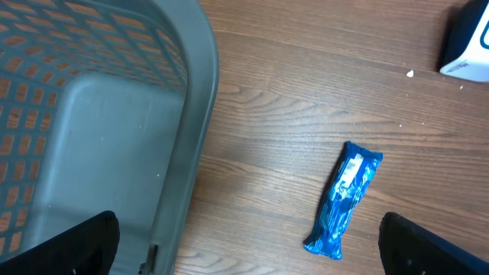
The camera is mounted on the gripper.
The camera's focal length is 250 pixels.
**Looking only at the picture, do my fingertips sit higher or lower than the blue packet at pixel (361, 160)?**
lower

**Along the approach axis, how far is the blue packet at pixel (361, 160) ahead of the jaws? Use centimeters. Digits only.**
26.0

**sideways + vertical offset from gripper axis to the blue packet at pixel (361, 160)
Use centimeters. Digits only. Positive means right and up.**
(18.0, -12.9)

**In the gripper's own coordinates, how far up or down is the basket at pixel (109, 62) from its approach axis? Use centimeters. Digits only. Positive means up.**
1.8

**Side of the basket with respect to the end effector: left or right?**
left

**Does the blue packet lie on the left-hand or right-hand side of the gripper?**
right

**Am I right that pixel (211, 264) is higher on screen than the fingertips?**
no

